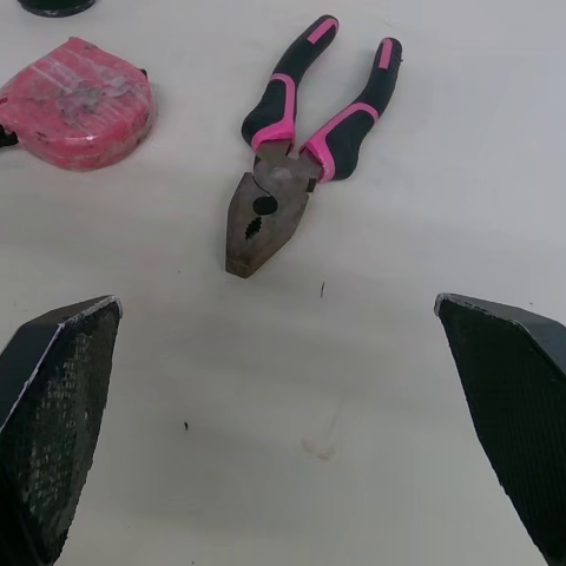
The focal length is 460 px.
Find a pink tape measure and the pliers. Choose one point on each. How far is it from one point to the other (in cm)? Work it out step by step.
Pink tape measure: at (78, 106), depth: about 19.4 cm
Pliers: at (267, 206), depth: about 18.3 cm
Difference across the image: about 9.0 cm
Depth difference = 19.4 - 18.3 = 1.1 cm
Distance = sqrt(difference across the image^2 + depth difference^2) = sqrt(9.0^2 + 1.1^2) = 9.1 cm
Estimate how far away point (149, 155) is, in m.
0.20
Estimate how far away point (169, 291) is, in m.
0.16
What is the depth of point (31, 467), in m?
0.06
